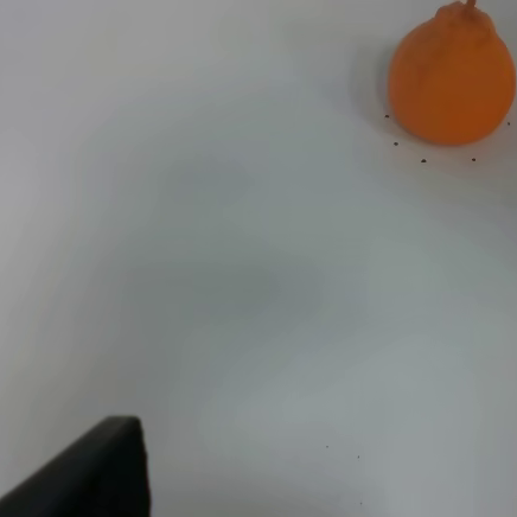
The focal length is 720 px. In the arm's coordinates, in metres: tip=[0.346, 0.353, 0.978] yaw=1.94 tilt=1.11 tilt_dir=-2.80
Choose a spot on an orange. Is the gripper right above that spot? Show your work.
Orange: pixel (452, 81)
Where the gripper would land: below the picture
Gap right in the picture ≈ 0.065 m
Gap up in the picture ≈ 0.315 m
Picture right, in the arm's axes = (cos(yaw), sin(yaw)) = (cos(1.94), sin(1.94)) = (-0.361, 0.933)
Picture up, in the arm's axes = (-sin(yaw), cos(yaw)) = (-0.933, -0.361)
Move = gap right × picture right + gap up × picture up = 0.065 × (-0.361, 0.933) + 0.315 × (-0.933, -0.361) = (-0.317, -0.053) m
New position = tip + move = (0.346, 0.353) + (-0.317, -0.053) = (0.029, 0.300) m
Distance to move = √((-0.317)² + (-0.053)²) = 0.321 m
Lined up (within 0.02 m)? 0.321 ≥ 0.02, so no
